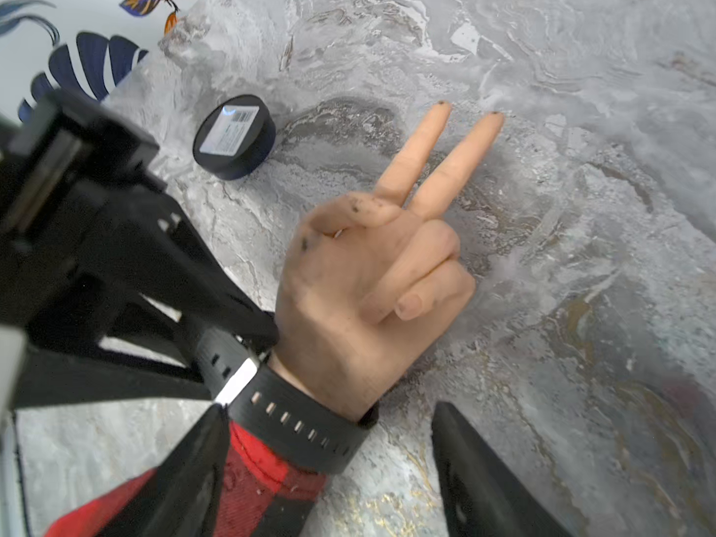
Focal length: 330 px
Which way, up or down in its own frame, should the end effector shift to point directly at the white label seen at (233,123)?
Up.

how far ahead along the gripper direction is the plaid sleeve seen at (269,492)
0.7 in.

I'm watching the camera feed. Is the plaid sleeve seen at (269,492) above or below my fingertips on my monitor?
Below.

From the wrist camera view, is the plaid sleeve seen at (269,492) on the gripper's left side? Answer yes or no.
Yes.

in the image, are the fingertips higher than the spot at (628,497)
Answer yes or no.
Yes.

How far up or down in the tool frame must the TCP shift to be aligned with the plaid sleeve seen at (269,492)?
2.6 in down.

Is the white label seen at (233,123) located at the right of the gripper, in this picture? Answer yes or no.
No.

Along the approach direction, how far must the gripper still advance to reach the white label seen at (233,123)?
10.1 in.

